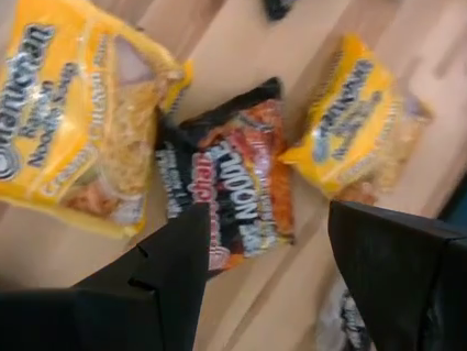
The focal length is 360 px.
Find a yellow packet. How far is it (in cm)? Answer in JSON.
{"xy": [90, 76], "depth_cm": 21.7}
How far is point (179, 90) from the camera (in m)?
0.25
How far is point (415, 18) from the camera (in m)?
0.33
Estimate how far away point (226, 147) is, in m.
0.24
